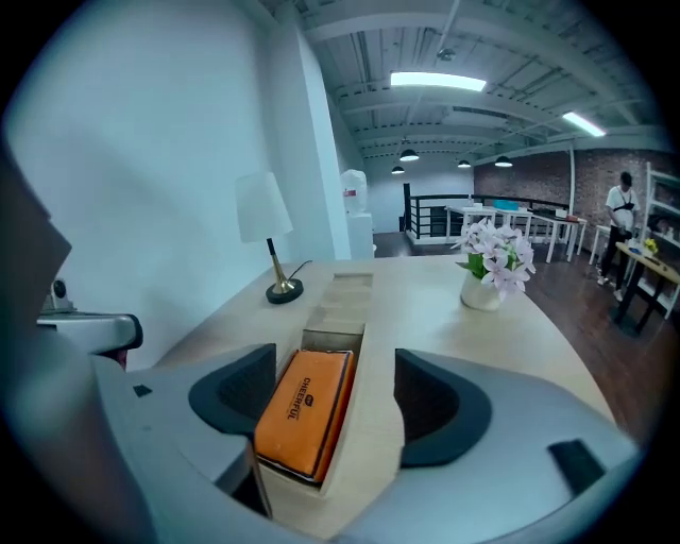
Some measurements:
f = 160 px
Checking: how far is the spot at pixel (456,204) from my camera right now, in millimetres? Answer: about 3673 mm
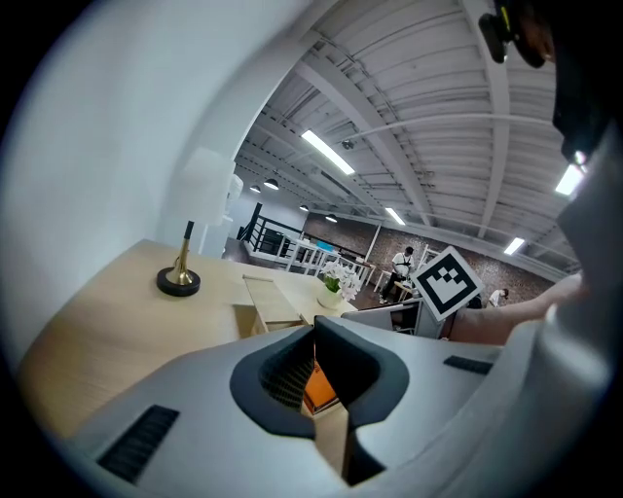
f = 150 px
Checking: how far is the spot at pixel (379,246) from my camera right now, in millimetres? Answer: about 4622 mm
